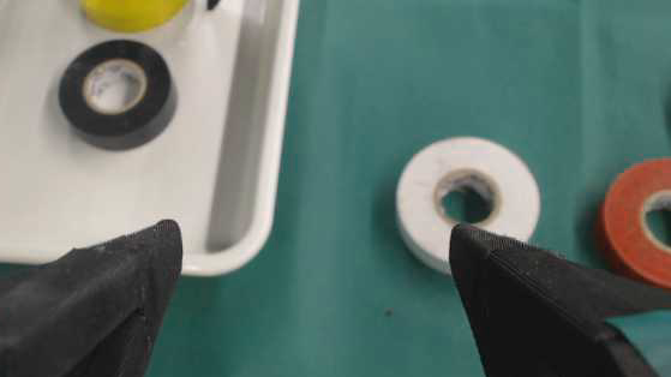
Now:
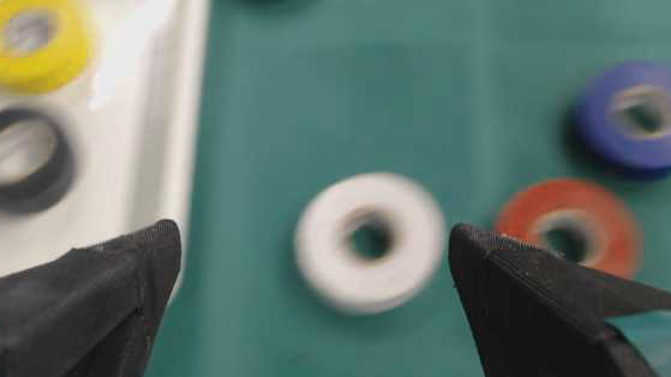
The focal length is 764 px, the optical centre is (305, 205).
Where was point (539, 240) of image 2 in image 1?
[641, 220]
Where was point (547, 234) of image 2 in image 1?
[648, 214]
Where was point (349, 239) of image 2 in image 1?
[445, 201]
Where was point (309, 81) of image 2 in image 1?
[409, 37]
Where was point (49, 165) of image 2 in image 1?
[144, 104]
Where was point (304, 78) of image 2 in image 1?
[404, 34]
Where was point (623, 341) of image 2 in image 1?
on the gripper
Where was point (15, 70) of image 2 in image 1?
[114, 5]
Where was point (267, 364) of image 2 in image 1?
[353, 320]
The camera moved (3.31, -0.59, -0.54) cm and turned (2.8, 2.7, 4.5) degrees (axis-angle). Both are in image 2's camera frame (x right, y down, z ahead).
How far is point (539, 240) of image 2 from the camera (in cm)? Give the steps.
Match in image 1: (641, 220)
Lens distortion: small
With the camera's turn undone = (641, 220) rotated by (-2.8, -2.7, -4.5) degrees = (601, 232)
Shift in x = 601 - 539 = 62 px
Pixels from centre = 601 - 305 = 296 px
Depth = (focal length * move right - pixels from centre * move ahead) / shift = (764 * 3.31 - 296 * (-0.54)) / 62 = (2528.84 - (-159.84)) / 62 = 2688.68 / 62 = 43.4 cm
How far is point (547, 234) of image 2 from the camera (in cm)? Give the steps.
Match in image 1: (648, 214)
Lens distortion: small
With the camera's turn undone = (648, 214) rotated by (-2.8, -2.7, -4.5) degrees = (607, 226)
Shift in x = 607 - 547 = 60 px
Pixels from centre = 607 - 305 = 302 px
Depth = (focal length * move right - pixels from centre * move ahead) / shift = (764 * 3.31 - 302 * (-0.54)) / 60 = (2528.84 - (-163.08)) / 60 = 2691.92 / 60 = 44.9 cm
